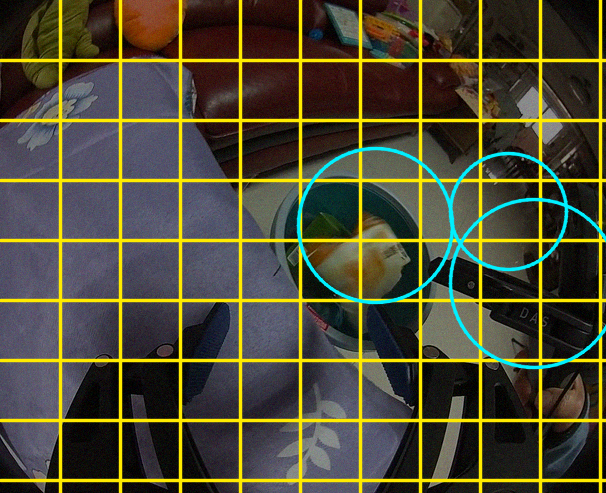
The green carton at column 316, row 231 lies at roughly thirty-three centimetres from the camera.
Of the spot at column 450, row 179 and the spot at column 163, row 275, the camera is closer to the spot at column 163, row 275.
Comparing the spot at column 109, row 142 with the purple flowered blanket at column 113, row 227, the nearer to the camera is the purple flowered blanket at column 113, row 227.
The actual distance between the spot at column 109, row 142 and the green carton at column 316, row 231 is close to twenty-eight centimetres.
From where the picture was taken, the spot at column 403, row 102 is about seventy-one centimetres away.
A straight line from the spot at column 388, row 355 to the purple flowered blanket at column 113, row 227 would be eighteen centimetres long.
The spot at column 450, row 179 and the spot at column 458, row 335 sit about one hundred five centimetres from each other.
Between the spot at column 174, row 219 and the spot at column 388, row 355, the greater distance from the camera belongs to the spot at column 174, row 219.
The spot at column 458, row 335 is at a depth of seventy-nine centimetres.
